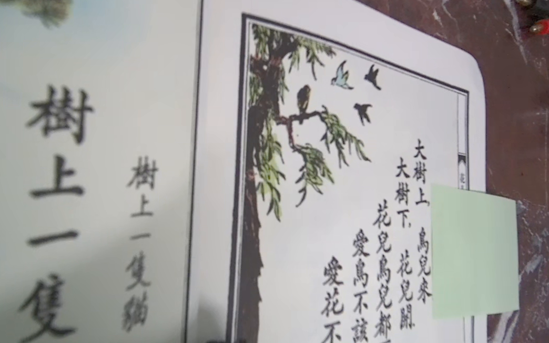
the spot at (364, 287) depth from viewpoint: 135 millimeters
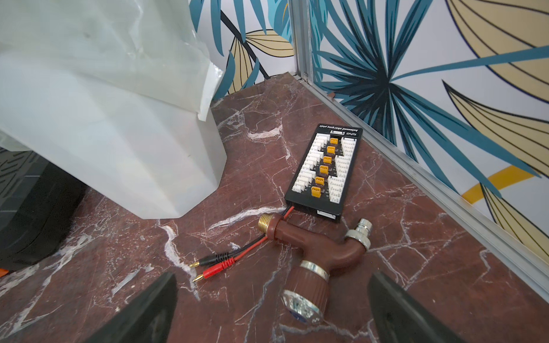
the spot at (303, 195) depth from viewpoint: 241 millimeters
